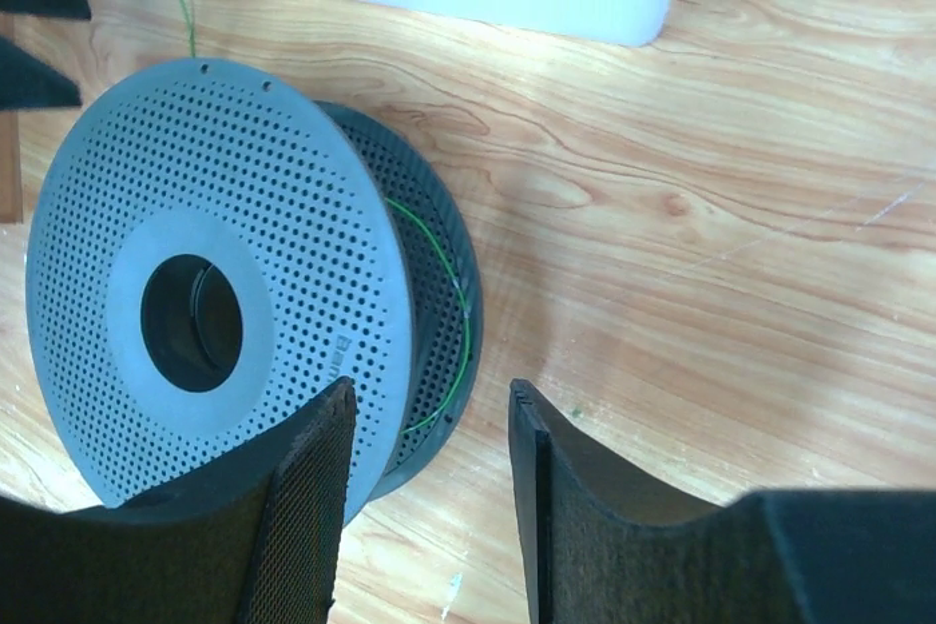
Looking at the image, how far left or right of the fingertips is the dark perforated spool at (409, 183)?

Left: 1.5 cm.

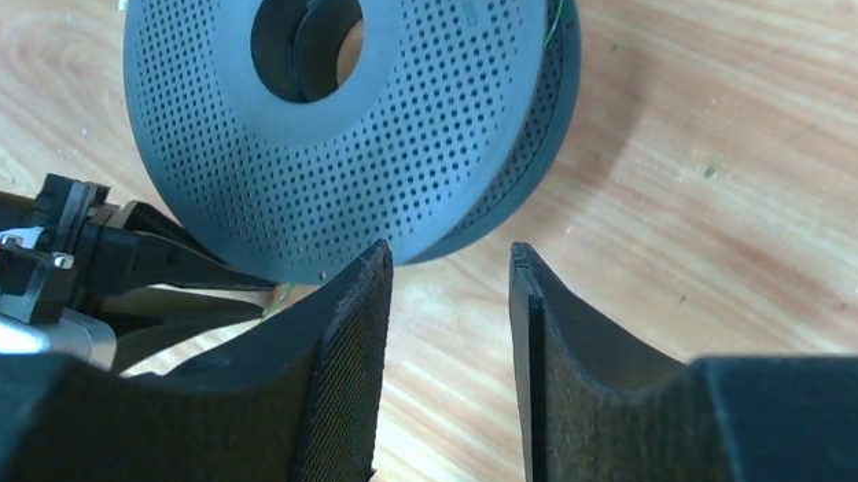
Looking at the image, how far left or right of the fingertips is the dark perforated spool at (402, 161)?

Left: 2.2 cm.

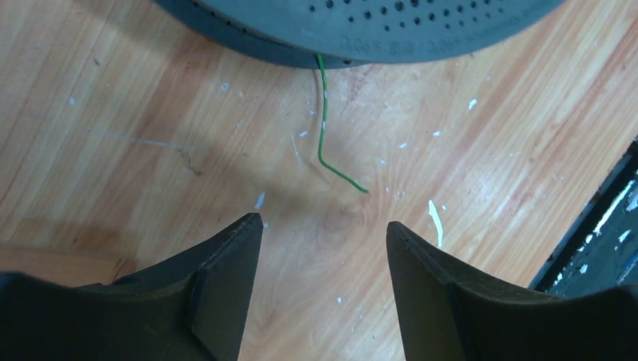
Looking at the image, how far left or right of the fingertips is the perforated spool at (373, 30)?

Right: 1.3 cm.

